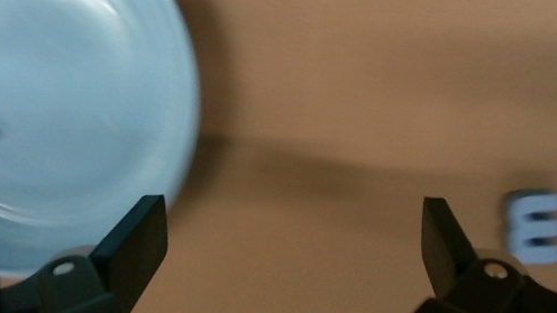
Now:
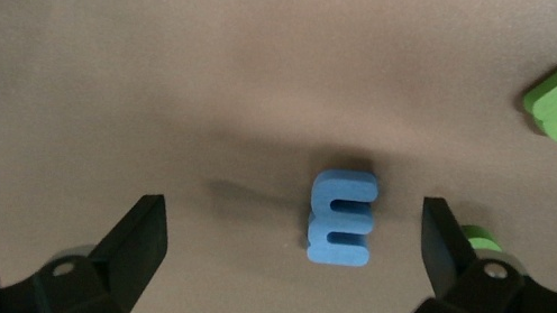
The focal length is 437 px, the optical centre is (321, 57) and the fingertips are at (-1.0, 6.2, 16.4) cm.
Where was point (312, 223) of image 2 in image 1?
[512, 233]
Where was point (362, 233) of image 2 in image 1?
[555, 236]
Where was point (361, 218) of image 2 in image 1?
[552, 224]
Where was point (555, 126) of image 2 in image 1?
out of view
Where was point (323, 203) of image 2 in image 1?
[520, 216]
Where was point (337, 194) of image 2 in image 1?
[530, 208]
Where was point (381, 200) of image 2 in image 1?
out of view
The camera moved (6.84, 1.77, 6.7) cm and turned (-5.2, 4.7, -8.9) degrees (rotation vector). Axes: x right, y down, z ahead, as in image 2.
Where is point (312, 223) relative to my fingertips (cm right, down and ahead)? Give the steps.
Same point in image 1: (512, 233)
Lens distortion: small
Without the rotation = (512, 233) rotated by (5.2, -4.7, 8.9) degrees = (441, 207)
Disparity in x = 441 − 312 = 129 px
Pixels from centre = 441 − 321 = 120 px
Depth = (focal length × move right − pixels from centre × move ahead) ÷ disparity = (437 × 6.84 − 120 × 6.7) ÷ 129 = (2989.08 − 804) ÷ 129 = 2185.08 ÷ 129 = 16.9 cm
Right of the camera = (x − centre x) × depth ÷ focal length = (312 − 321) × 16.9 ÷ 437 = -0.3 cm
Down from the camera = (y − centre y) × depth ÷ focal length = (223 − 57) × 16.9 ÷ 437 = 6.4 cm
From the fingertips = (right, down, depth) − fingertips = (-0.3, 6.4, 16.9) − (-1.0, 6.2, 16.4) = (0.7, 0.2, 0.5) cm
Between the fingers? maybe
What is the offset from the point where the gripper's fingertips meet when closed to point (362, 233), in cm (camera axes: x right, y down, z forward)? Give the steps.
Same point in image 1: (555, 236)
Lens distortion: small
Without the rotation = (555, 236) rotated by (5.2, -4.7, 8.9) degrees = (479, 214)
Disparity in x = 479 − 362 = 117 px
Pixels from centre = 479 − 321 = 158 px
Depth = (focal length × move right − pixels from centre × move ahead) ÷ disparity = (437 × 6.84 − 158 × 6.7) ÷ 117 = (2989.08 − 1058.6) ÷ 117 = 1930.48 ÷ 117 = 16.5 cm
Right of the camera = (x − centre x) × depth ÷ focal length = (362 − 321) × 16.5 ÷ 437 = 1.5 cm
Down from the camera = (y − centre y) × depth ÷ focal length = (233 − 57) × 16.5 ÷ 437 = 6.6 cm
From the fingertips = (right, down, depth) − fingertips = (1.5, 6.6, 16.5) − (-1.0, 6.2, 16.4) = (2.5, 0.4, 0.1) cm
Between the fingers? maybe
